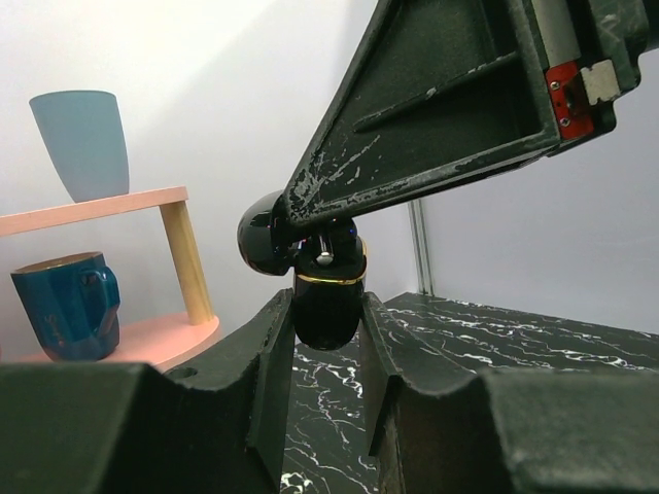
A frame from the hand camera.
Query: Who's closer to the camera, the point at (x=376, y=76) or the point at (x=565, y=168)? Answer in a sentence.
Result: The point at (x=376, y=76) is closest.
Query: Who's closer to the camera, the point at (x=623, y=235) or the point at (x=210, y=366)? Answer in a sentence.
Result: The point at (x=210, y=366) is closest.
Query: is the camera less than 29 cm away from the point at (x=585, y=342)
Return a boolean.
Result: False
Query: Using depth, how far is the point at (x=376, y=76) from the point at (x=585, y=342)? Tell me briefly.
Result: Best guess: 69.9 cm.
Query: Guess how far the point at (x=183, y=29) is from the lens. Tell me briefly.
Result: Maybe 68.7 cm.
